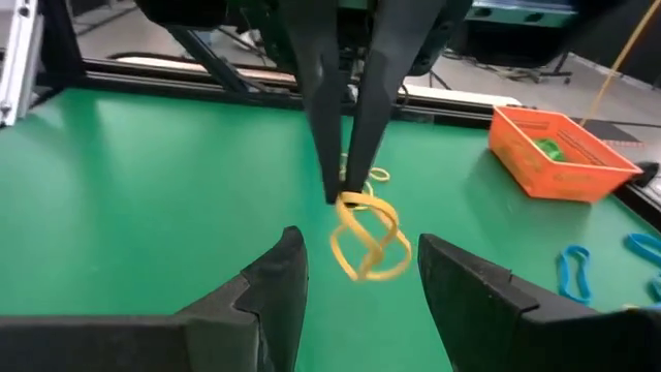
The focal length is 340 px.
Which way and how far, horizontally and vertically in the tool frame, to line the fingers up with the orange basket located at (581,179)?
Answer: right 264 mm / down 66 mm
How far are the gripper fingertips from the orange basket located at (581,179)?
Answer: 373 mm
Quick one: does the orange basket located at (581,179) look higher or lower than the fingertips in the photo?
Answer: higher
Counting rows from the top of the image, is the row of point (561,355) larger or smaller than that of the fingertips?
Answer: larger
